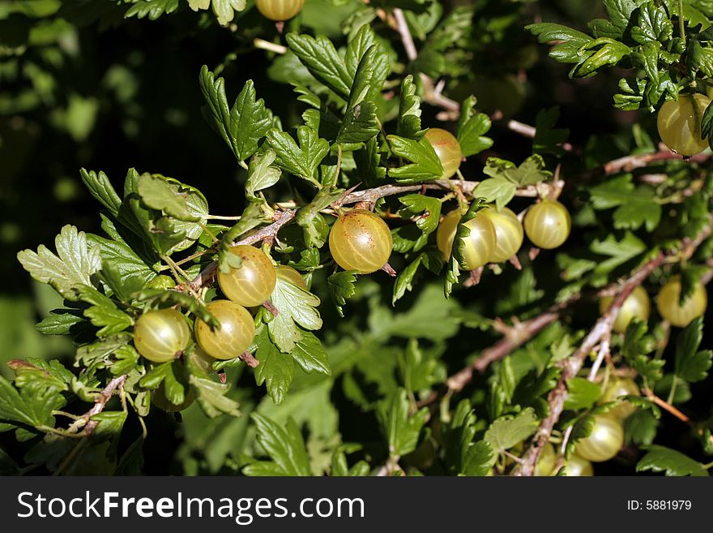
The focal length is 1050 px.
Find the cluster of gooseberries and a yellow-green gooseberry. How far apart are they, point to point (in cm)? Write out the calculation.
Cluster of gooseberries: at (228, 313), depth: about 25.1 cm
Yellow-green gooseberry: at (360, 241), depth: about 26.1 cm
Gap across the image: about 3.6 cm
Depth gap = 26.1 - 25.1 = 1.0 cm
Distance = sqrt(gap across the image^2 + depth gap^2) = sqrt(3.6^2 + 1.0^2) = 3.7 cm
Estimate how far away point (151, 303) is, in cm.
24.7
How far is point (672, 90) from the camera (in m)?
0.257
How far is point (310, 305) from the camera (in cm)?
27.0
